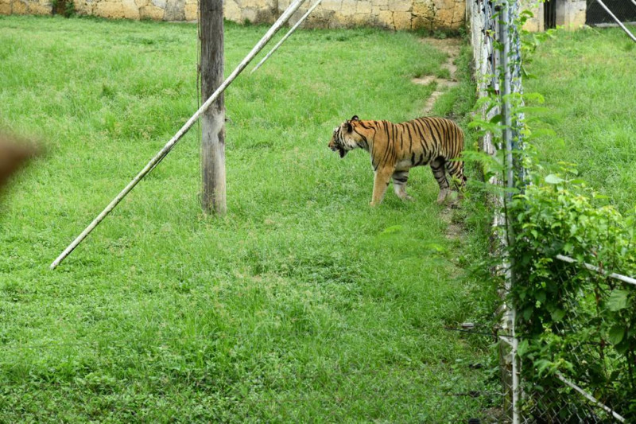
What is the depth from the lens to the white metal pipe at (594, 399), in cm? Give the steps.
Opposite edges: (555, 373), (627, 423)
Physical size parallel to the image plane ≈ 42.2 cm
Apparent size = √((627 - 555)² + (423 - 373)²) = 88 px
Focal length ≈ 1540 px
Distance = focal length × physical size / apparent size = 1540 × 42.2 / 88 = 738.5 cm
